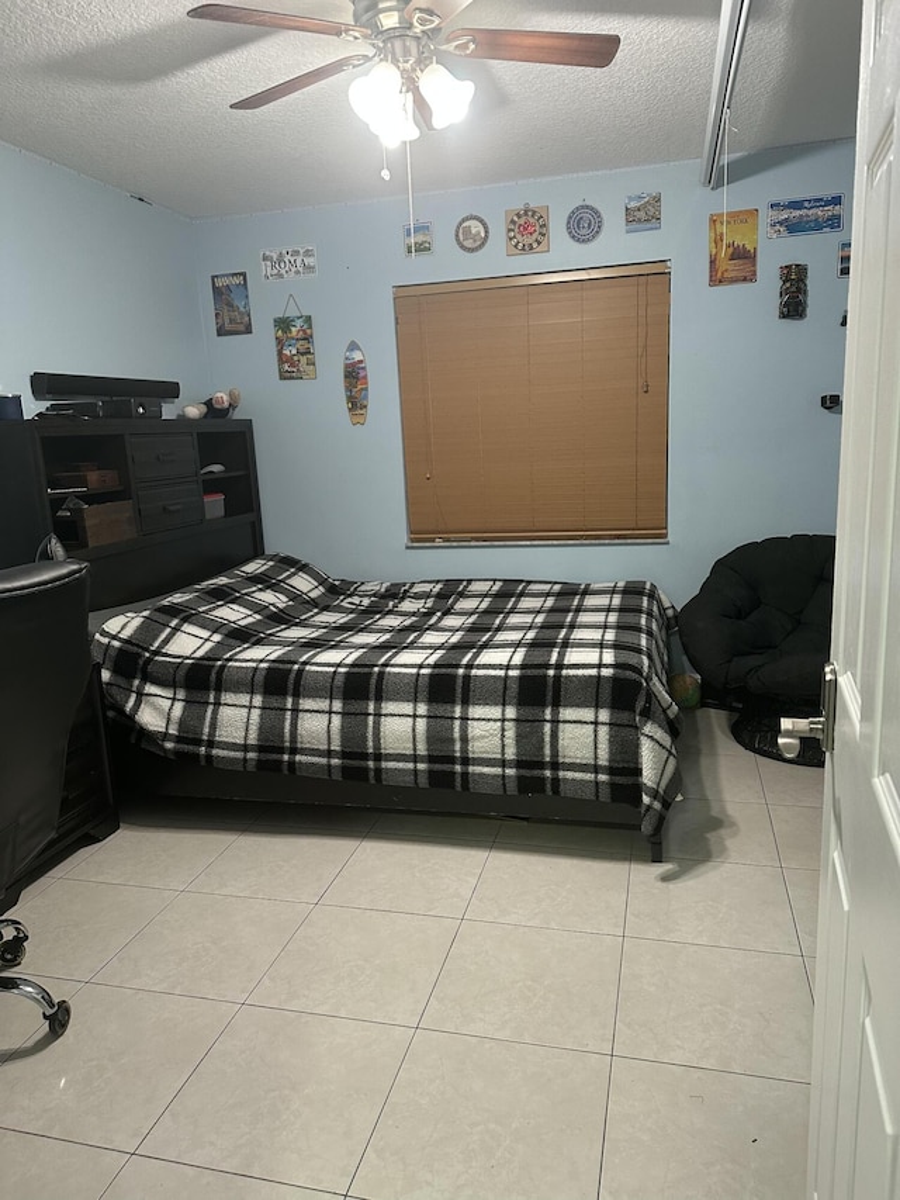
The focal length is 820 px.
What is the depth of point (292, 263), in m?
4.230
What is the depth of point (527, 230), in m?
3.910
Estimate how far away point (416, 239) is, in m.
4.059
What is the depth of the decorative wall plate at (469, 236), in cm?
398.4
